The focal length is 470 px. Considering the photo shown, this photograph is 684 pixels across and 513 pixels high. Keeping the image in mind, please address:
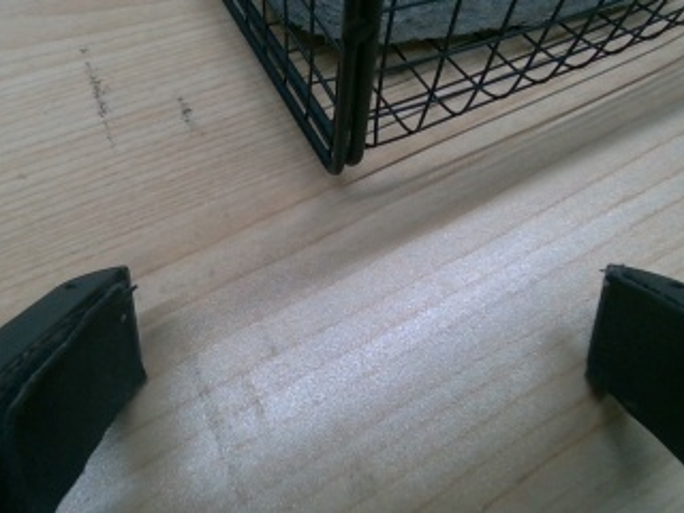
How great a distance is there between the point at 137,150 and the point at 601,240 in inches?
4.76

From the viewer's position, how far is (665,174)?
0.414 feet

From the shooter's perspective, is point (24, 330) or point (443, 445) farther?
point (443, 445)

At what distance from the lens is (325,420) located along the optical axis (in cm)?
9.4

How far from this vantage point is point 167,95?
0.430 ft

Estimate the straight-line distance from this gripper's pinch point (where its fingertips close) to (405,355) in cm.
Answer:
2.2

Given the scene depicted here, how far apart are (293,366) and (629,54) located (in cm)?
13.8

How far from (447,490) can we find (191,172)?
0.311 ft

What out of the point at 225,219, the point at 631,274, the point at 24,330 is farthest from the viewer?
the point at 225,219

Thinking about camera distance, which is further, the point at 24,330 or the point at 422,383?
the point at 422,383

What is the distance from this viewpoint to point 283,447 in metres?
0.091

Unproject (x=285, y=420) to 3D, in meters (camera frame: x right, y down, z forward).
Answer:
(-0.012, 0.033, 0.094)

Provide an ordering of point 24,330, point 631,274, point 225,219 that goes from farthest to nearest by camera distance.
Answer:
point 225,219 > point 631,274 > point 24,330

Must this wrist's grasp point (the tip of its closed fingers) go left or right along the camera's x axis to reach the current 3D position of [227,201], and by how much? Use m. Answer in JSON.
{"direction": "left", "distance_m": 0.032}

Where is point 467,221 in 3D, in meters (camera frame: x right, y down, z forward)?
(0.031, -0.009, 0.117)

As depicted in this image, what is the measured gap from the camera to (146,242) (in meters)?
0.110

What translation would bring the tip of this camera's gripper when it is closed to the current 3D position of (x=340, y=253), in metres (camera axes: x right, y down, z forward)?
(-0.003, -0.008, -0.003)

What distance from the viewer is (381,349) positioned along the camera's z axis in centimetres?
10.1

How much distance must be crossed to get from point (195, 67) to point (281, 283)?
76mm

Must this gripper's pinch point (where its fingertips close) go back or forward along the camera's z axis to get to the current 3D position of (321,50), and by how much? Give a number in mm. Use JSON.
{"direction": "forward", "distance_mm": 29}

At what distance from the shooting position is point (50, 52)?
0.449 feet

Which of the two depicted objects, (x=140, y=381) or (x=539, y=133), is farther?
(x=539, y=133)

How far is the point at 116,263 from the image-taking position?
107 millimetres

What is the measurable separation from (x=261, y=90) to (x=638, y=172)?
0.343ft

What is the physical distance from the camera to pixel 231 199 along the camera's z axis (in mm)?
117

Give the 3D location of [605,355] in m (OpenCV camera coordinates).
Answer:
(0.047, 0.018, 0.086)
